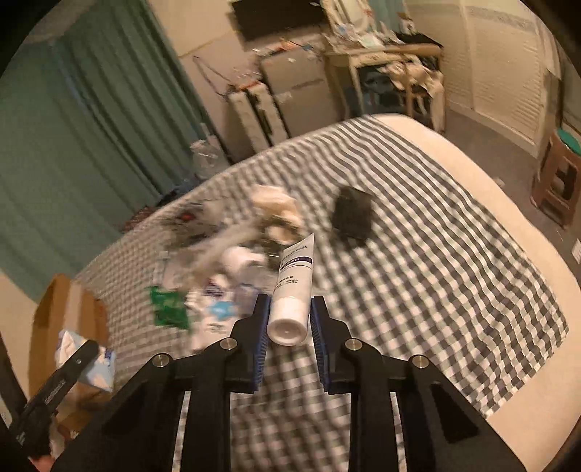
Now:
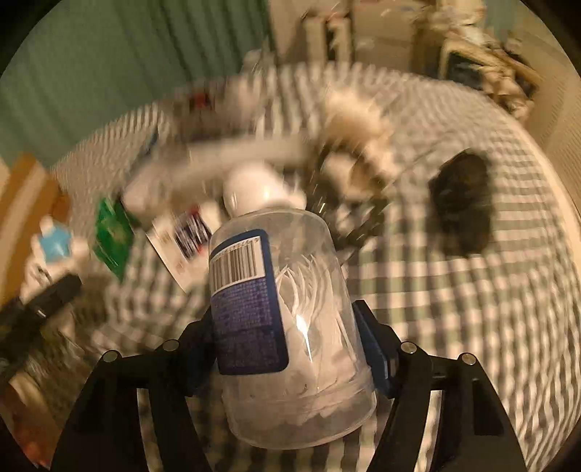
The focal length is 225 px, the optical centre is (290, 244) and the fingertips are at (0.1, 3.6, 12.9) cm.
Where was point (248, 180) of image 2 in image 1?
[232, 257]
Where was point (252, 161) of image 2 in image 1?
[231, 247]
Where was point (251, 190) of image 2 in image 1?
[236, 261]
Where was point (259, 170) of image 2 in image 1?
[235, 250]
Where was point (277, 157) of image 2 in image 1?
[243, 239]
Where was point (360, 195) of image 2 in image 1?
[289, 240]
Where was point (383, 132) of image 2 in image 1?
[289, 203]
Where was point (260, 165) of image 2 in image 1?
[236, 247]
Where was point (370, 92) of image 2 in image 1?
[284, 169]
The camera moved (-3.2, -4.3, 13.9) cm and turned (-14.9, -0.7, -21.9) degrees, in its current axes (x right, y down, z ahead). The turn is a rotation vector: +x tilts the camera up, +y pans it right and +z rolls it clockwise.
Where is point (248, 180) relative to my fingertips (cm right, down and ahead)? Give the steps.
In image 1: (232, 257)
Lens distortion: small
Corrected for the turn = (232, 257) rotated by (14.9, 0.7, 21.9) degrees = (244, 176)
Shift in x = 244 − 248 = -4 px, too small to triangulate
Depth ≈ 14.1 cm
Right of the camera = (x − centre x) × depth ÷ focal length = (248 − 290) × 14.1 ÷ 225 = -2.6 cm
Down from the camera = (y − centre y) × depth ÷ focal length = (180 − 244) × 14.1 ÷ 225 = -4.0 cm
Offset = (right, down, depth) − fingertips = (-2.6, -4.0, 14.1) − (0.1, 3.6, 12.9) = (-2.7, -7.6, 1.2) cm
If I closed now, would that point be between the fingertips? no
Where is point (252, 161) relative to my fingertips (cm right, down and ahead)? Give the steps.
In image 1: (231, 247)
Lens distortion: small
Corrected for the turn = (231, 247) rotated by (14.9, 0.7, 21.9) degrees = (246, 166)
Shift in x = 246 − 252 = -6 px, too small to triangulate
Depth ≈ 15.8 cm
Right of the camera ≈ -2.8 cm
Down from the camera ≈ -6.1 cm
Offset = (right, down, depth) − fingertips = (-2.8, -6.1, 15.8) − (0.1, 3.6, 12.9) = (-2.9, -9.7, 2.9) cm
If I closed now, would that point be between the fingertips? no
